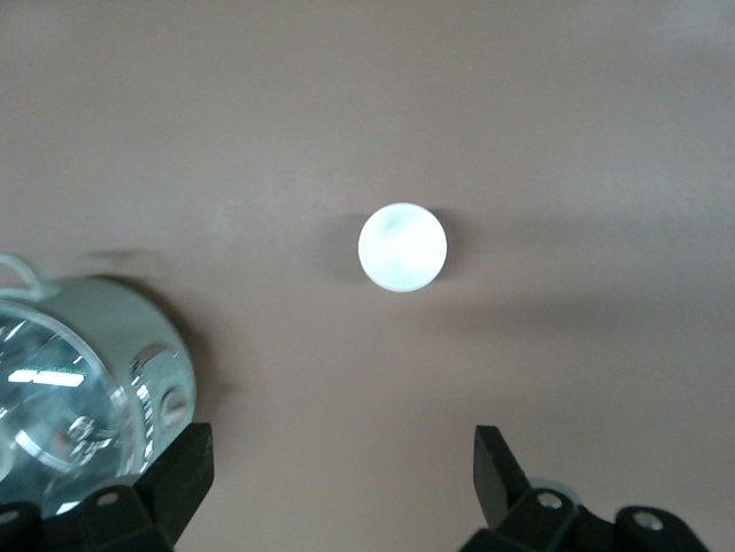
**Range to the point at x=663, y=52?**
Maybe 43.0 cm.

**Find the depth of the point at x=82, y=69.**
Roughly 48.0 cm.

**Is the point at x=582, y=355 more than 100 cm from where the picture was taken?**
No

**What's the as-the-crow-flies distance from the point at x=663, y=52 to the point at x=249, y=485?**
It comes to 64.1 cm.

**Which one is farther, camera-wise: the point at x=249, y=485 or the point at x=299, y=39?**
the point at x=249, y=485

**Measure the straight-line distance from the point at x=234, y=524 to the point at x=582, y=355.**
Estimated: 45.1 cm.

